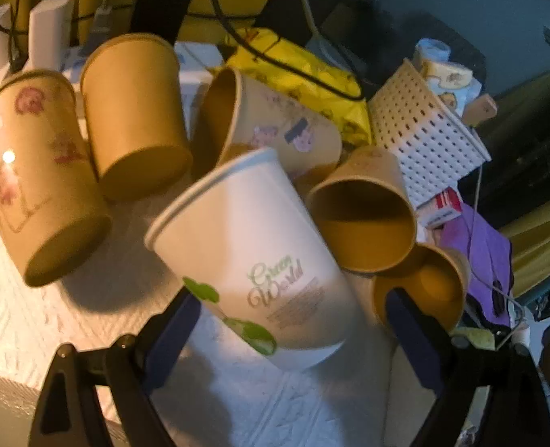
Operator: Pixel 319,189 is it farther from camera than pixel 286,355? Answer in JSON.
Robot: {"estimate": true}
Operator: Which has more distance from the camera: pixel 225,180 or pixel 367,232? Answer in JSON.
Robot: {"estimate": "pixel 367,232"}
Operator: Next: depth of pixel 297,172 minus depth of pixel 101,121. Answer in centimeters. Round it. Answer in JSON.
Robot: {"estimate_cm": 7}
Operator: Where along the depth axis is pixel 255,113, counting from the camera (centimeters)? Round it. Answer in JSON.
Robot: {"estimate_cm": 11}
